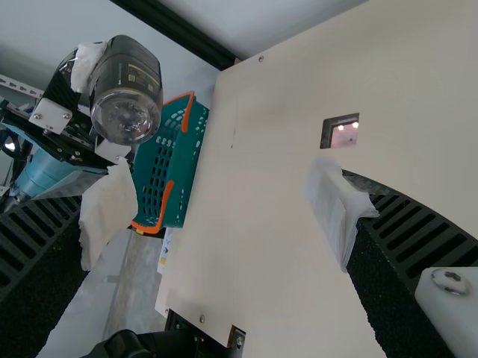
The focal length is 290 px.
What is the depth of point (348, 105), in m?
0.443
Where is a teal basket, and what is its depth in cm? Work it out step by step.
Position in the image: (183, 141)
Edges: (149, 232), (181, 95)
Apparent span = √((181 - 149)² + (232 - 95)²) = 141 px
Actual span ≈ 38.8 cm
Depth = focal length · actual span / apparent span = 290 · 38.8 / 141 = 79.8 cm
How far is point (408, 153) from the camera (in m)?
0.358
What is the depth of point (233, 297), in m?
0.525
